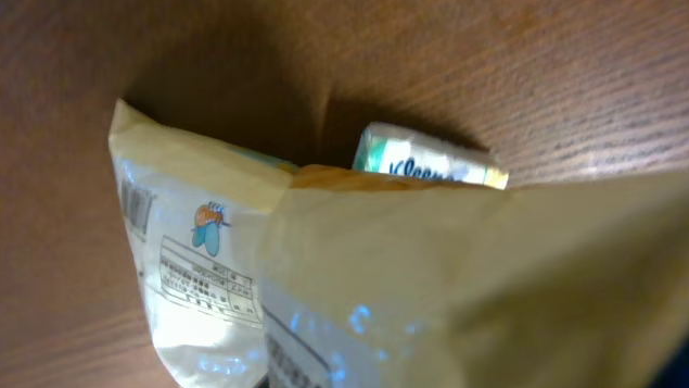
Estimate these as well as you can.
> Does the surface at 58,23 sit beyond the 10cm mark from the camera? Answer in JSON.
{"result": true}
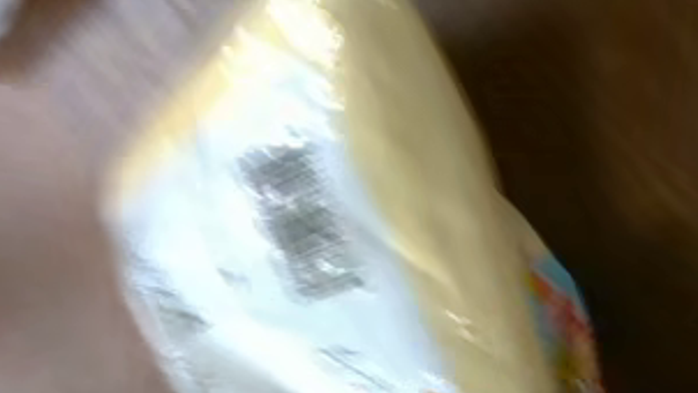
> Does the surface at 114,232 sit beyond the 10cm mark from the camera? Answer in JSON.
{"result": true}
